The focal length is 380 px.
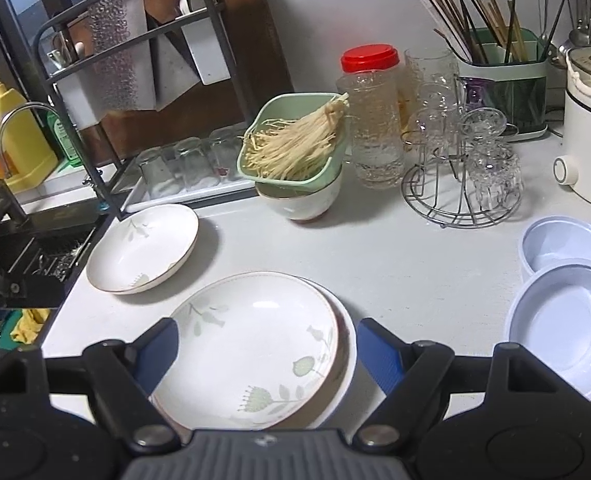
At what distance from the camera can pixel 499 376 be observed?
0.072 metres

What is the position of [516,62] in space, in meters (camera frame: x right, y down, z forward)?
(0.338, -0.261, 0.461)

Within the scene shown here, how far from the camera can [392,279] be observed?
1.340 ft

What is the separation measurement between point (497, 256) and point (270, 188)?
283 millimetres

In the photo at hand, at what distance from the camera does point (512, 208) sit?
16.98 inches

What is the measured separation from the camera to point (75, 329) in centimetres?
45.5

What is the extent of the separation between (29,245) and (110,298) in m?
0.410

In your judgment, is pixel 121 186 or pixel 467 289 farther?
pixel 121 186

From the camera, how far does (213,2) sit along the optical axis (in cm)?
40.4

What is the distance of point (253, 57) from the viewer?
53.5 cm

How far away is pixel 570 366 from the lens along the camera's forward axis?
257 mm

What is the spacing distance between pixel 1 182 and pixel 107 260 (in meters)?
0.453

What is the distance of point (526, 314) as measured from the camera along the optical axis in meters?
0.275

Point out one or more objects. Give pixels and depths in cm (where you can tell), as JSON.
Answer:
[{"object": "wire glass stand", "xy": [462, 181]}, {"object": "red-lidded jar", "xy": [370, 120], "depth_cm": 47.1}, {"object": "single floral plate", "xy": [142, 247], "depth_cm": 55.5}]

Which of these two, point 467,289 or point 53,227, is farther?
point 53,227

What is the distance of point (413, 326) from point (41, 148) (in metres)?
0.944

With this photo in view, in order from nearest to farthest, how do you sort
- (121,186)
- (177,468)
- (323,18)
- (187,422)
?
(177,468), (187,422), (323,18), (121,186)

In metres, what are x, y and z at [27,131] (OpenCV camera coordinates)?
(-0.668, -0.273, 0.759)
